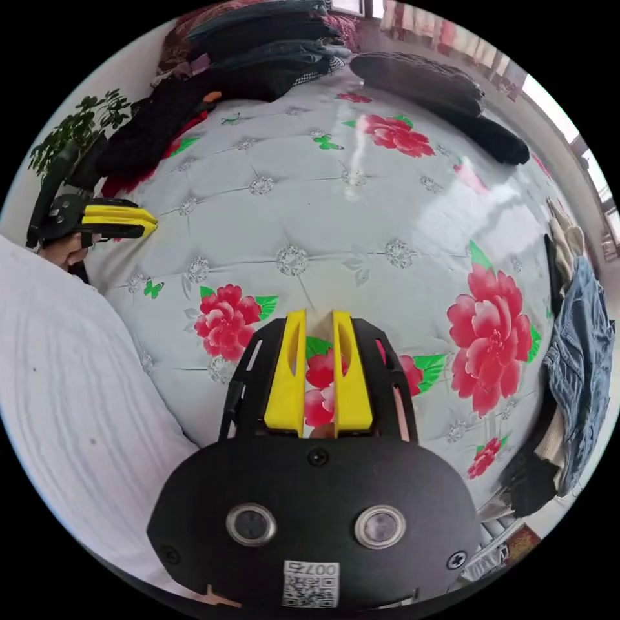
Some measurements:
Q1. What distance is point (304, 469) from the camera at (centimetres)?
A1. 4.0

